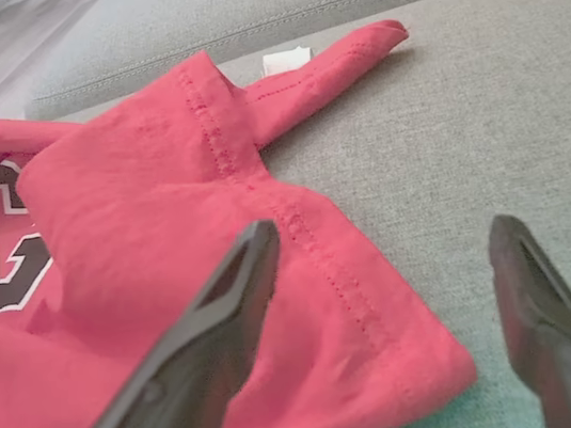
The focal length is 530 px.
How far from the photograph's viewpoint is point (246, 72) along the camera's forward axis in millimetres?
329

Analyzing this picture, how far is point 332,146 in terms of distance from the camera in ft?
0.692

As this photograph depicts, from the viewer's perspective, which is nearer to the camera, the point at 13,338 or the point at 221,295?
the point at 221,295

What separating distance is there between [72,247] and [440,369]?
0.364ft

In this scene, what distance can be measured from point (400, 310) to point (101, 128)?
5.55 inches

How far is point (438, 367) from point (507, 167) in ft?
0.260

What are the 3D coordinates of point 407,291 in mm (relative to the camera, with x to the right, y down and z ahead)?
(32, 20, 135)

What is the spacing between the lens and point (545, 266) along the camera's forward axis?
8.5 cm

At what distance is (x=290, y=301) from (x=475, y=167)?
7.9cm

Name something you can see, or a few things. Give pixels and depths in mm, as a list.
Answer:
- jersey (121, 279): 157 mm

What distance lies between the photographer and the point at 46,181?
18.7 centimetres

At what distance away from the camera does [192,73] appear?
0.229 metres

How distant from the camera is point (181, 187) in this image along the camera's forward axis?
7.31 inches

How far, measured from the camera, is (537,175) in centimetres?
15.7

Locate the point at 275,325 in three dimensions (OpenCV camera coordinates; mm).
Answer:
(-2, 28, 138)

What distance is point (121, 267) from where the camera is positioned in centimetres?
15.8

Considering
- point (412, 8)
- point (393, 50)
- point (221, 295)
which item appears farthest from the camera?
point (412, 8)

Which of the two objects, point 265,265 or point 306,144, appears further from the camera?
point 306,144
